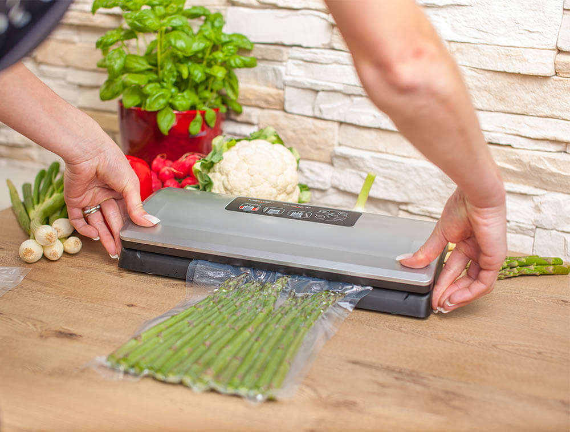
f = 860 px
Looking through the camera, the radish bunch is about 117 centimeters away.
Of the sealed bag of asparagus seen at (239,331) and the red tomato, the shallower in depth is the sealed bag of asparagus.
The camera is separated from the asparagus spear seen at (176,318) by 87 centimeters.
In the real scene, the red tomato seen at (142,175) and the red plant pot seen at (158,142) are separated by 9 centimeters, point to point.
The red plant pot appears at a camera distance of 120 centimeters.
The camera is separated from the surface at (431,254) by 89 centimeters.
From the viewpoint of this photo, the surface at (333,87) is 121 centimeters away.
